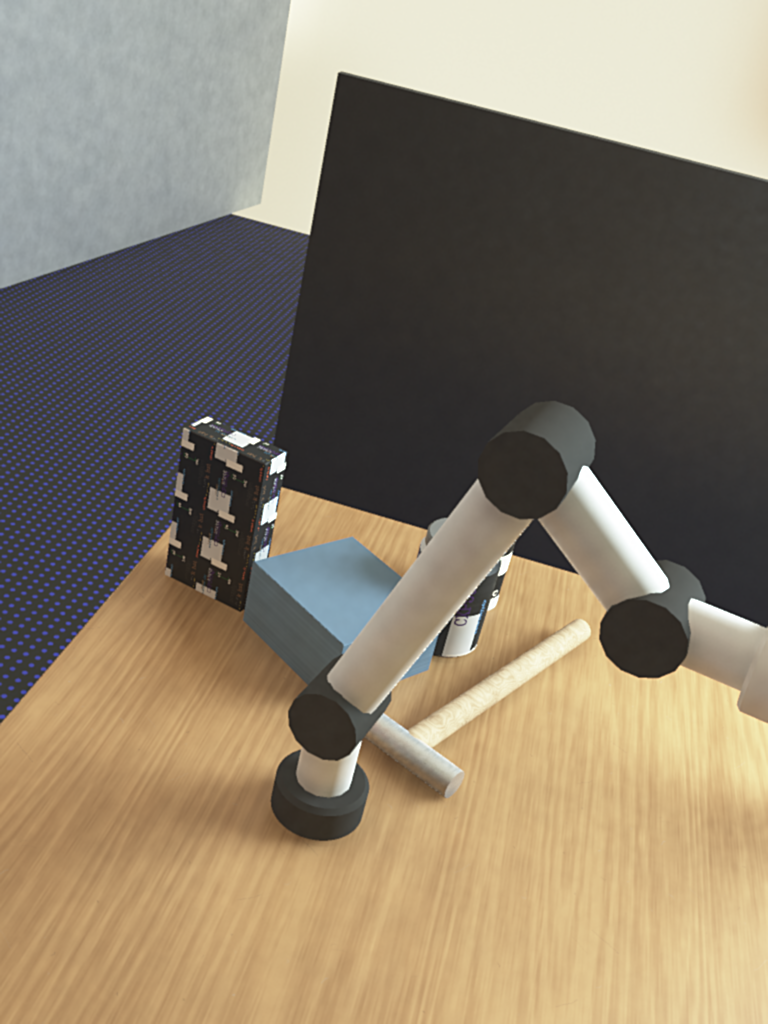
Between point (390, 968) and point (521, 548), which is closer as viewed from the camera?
point (390, 968)

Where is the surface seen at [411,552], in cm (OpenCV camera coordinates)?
(3.2, 4.7, 126.8)

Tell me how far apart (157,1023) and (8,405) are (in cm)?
290.9

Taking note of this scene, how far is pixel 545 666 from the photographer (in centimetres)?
110.2

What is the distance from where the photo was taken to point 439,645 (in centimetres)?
108.8

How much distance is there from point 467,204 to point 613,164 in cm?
19.3

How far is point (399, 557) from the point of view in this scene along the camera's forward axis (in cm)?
125.3

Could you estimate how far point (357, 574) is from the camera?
3.508 ft

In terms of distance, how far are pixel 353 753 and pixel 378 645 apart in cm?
11.7

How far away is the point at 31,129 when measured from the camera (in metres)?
3.984

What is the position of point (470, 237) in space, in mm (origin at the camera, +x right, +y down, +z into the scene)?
(116, -368, 1458)

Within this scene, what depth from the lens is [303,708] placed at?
809mm

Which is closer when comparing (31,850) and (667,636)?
(667,636)

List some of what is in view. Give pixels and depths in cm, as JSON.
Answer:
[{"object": "box", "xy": [223, 509], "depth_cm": 105.9}]

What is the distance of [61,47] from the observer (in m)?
3.977

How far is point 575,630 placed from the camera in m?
1.150

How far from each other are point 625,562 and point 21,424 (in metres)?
2.865

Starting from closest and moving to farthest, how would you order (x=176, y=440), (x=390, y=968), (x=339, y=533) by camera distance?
(x=390, y=968) < (x=339, y=533) < (x=176, y=440)
